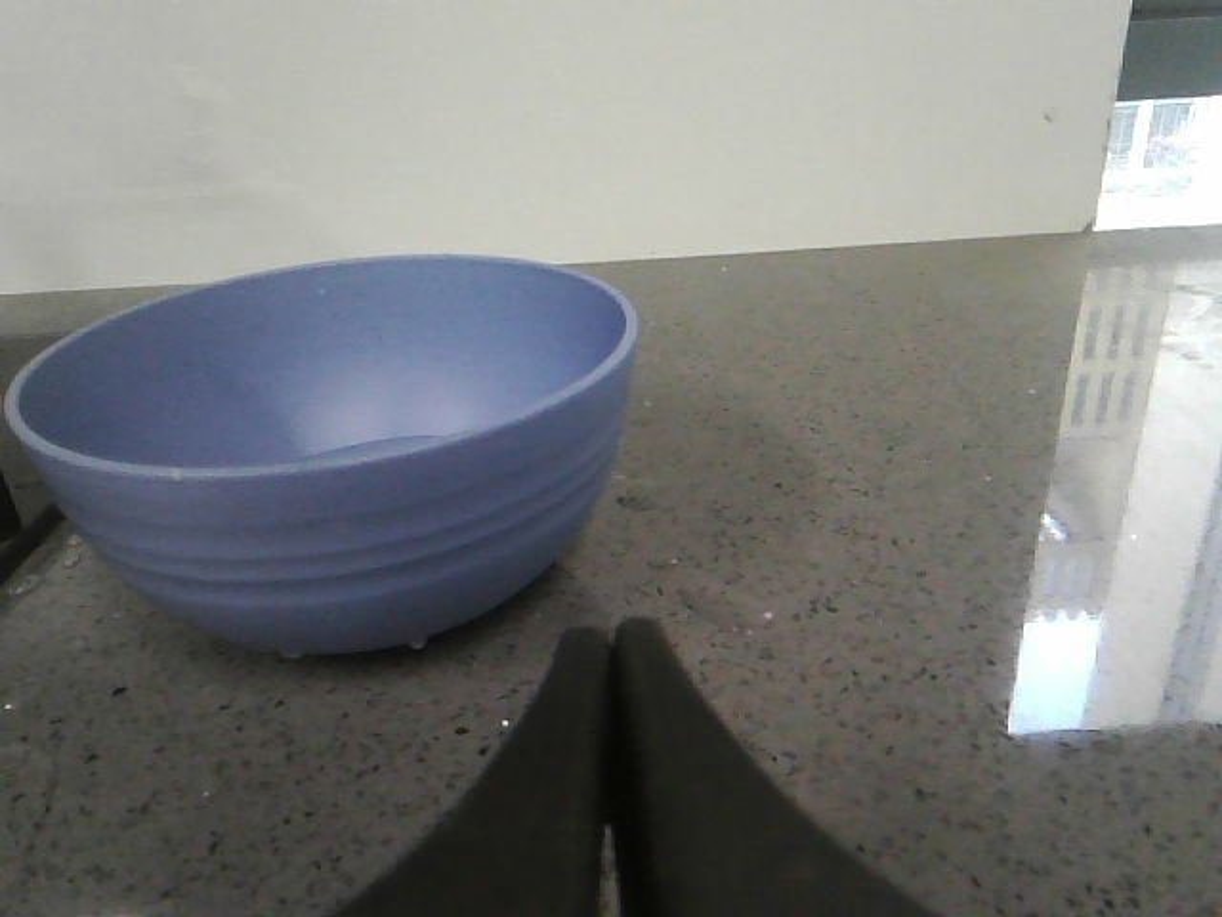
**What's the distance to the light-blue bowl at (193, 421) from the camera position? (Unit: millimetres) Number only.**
279

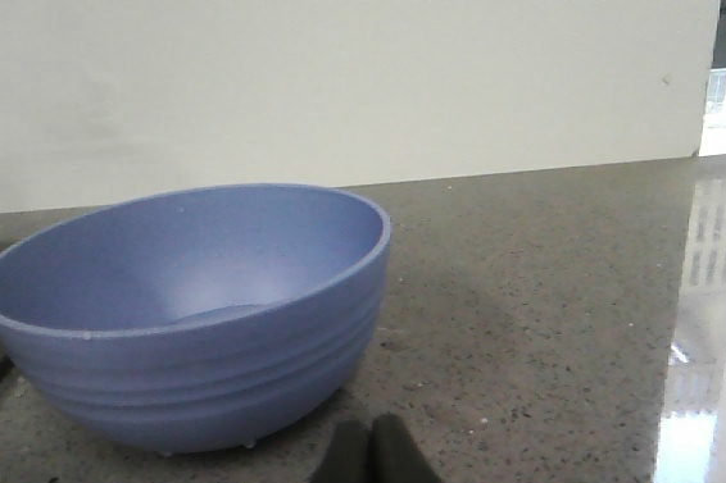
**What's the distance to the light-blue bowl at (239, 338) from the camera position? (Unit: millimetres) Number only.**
181

